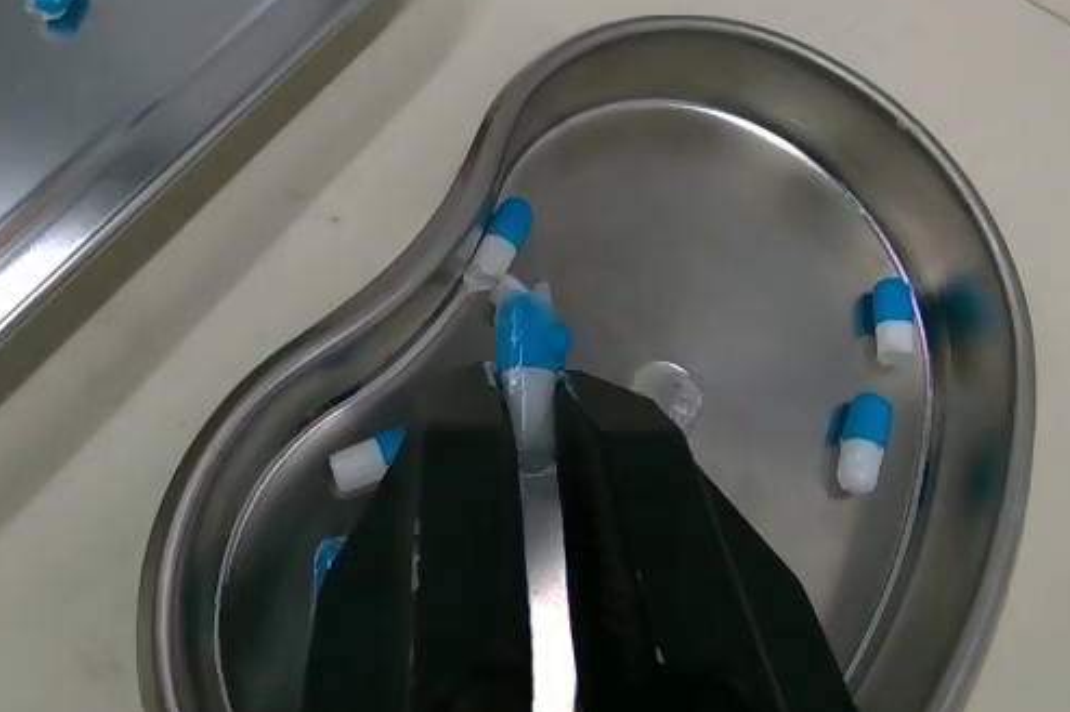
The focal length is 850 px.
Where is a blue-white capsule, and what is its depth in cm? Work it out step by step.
Pixel: (867, 414)
Opposite edges: (851, 493), (875, 394)
Size in the image = √((875 − 851)² + (493 − 394)²) = 102 px
Physical size ≈ 2.0 cm
Distance from the camera = focal length × physical size / size in the image = 850 × 2.0 / 102 = 16.7 cm
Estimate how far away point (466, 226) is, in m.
0.153
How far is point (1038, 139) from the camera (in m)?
0.213
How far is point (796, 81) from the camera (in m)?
0.184
